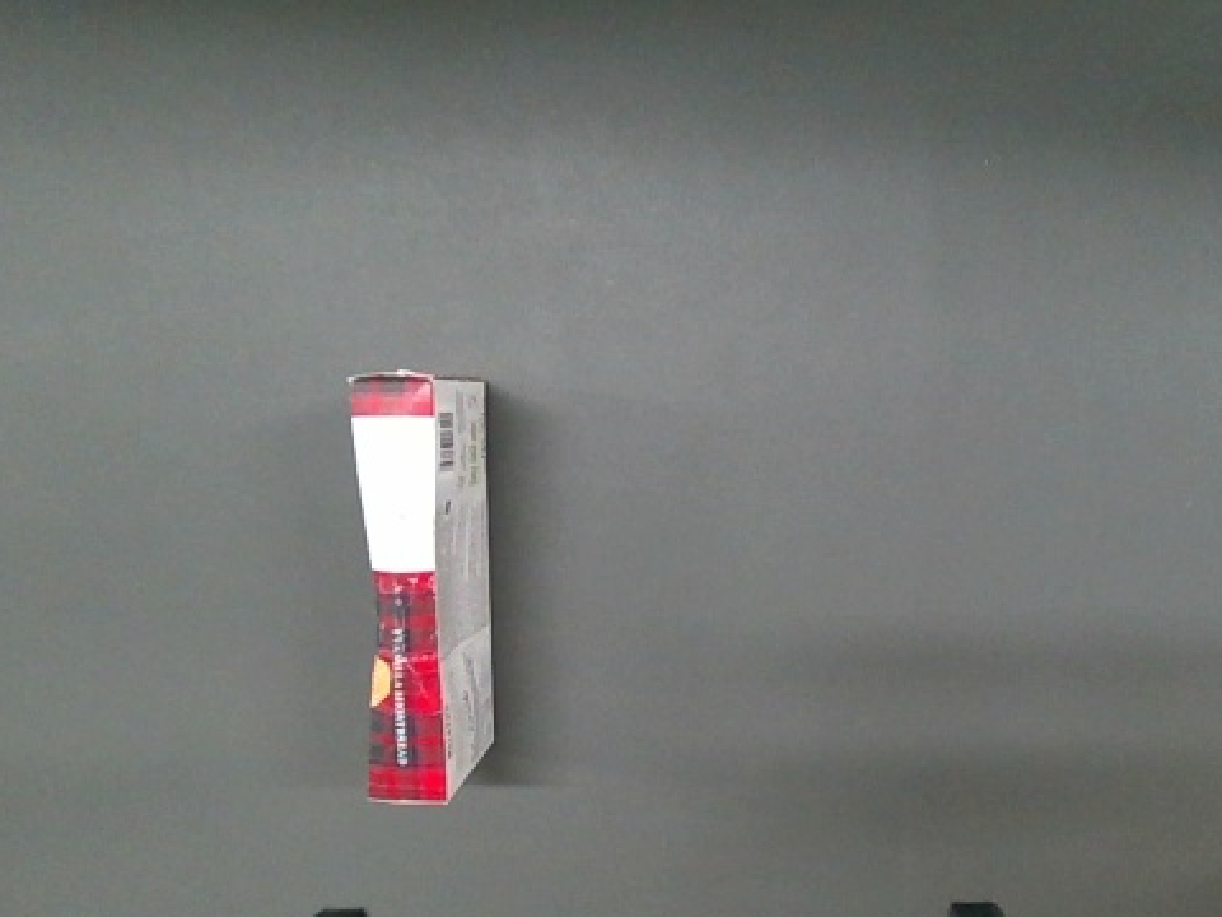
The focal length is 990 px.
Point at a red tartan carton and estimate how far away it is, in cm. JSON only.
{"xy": [416, 421], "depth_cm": 42.2}
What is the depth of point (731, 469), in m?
0.529
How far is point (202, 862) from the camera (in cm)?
57.3
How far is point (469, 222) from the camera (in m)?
0.501
